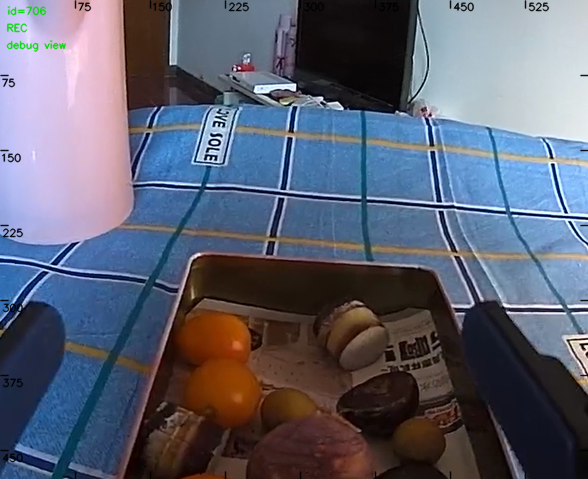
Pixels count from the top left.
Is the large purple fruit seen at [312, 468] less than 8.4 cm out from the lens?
No.
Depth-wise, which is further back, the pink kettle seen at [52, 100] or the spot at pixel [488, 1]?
The spot at pixel [488, 1].
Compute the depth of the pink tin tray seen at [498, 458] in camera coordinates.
17.9 cm.
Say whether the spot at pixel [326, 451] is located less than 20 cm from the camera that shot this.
Yes.
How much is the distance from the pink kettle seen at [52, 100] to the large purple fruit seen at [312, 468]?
29.3 cm.
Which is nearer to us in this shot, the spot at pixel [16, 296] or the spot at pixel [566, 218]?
The spot at pixel [16, 296].
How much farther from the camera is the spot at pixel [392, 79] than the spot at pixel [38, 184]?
136.1 cm.
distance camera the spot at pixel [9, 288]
28.6 cm.
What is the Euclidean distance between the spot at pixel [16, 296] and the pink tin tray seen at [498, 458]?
29.3 cm.
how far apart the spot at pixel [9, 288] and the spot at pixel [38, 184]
8.7 cm.
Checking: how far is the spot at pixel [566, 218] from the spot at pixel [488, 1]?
129.6 cm.
